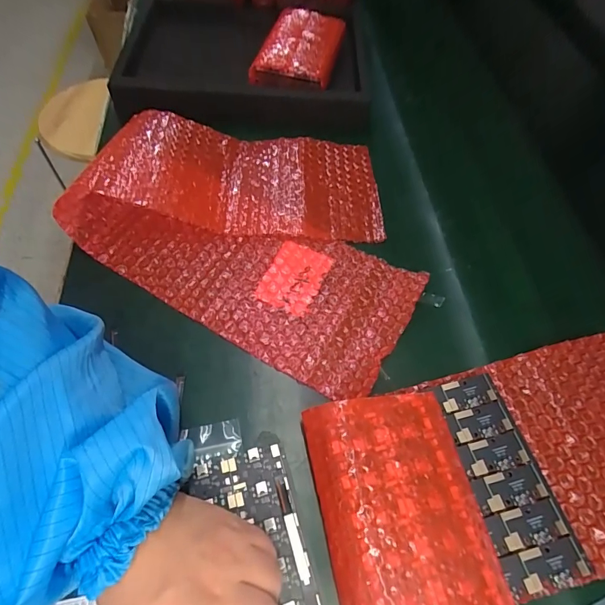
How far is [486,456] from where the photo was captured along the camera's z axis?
11.01 inches

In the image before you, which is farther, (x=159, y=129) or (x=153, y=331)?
(x=159, y=129)

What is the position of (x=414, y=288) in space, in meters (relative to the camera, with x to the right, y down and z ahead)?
(0.098, -0.013, 0.341)

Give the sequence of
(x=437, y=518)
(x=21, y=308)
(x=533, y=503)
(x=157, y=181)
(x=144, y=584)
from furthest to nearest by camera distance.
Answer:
(x=157, y=181) → (x=533, y=503) → (x=437, y=518) → (x=21, y=308) → (x=144, y=584)

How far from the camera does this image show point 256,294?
339 millimetres

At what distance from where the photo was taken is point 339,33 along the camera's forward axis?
0.49m

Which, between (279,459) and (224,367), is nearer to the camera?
(279,459)

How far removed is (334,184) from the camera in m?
0.41

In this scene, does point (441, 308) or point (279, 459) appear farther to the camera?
point (441, 308)

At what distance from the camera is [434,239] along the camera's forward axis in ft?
1.23

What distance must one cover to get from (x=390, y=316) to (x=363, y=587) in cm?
19.0

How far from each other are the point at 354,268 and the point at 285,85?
0.792 ft

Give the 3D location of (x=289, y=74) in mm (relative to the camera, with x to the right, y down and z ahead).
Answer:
(-15, -260, 440)

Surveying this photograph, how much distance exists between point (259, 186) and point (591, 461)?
356 mm

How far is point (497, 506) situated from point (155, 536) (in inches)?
8.51

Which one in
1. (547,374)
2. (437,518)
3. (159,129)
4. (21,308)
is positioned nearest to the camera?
(21,308)

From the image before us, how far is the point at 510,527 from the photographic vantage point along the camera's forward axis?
258 mm

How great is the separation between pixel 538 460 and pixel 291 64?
1.473ft

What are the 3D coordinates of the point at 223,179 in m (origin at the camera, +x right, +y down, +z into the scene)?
(-0.081, -0.125, 0.394)

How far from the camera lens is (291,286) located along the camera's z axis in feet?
1.13

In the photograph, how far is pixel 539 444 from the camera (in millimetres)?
285

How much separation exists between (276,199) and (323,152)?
0.09 m

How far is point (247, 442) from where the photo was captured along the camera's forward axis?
277 mm
